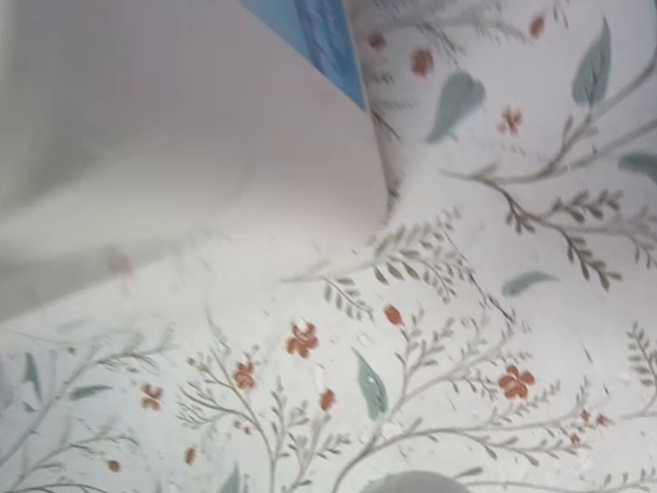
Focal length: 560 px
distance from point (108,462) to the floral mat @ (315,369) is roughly 13.3 cm
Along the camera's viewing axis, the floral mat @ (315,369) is 26.9 cm out.
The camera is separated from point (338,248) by 25.8 cm.
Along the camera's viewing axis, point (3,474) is 37.2 cm out.
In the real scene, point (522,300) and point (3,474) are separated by 31.3 cm, point to point.
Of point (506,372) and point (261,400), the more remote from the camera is point (261,400).
